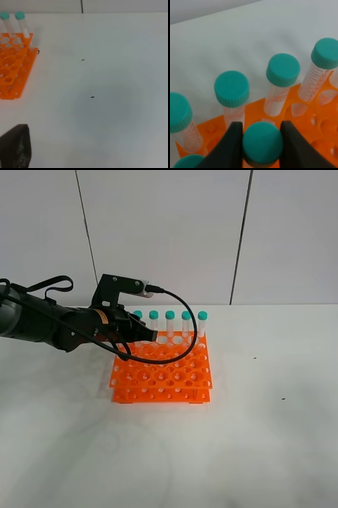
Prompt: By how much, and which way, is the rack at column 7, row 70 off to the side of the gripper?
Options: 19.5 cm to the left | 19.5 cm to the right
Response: 19.5 cm to the left

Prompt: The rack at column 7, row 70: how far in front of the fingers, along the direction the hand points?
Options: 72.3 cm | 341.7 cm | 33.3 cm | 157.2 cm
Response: 33.3 cm

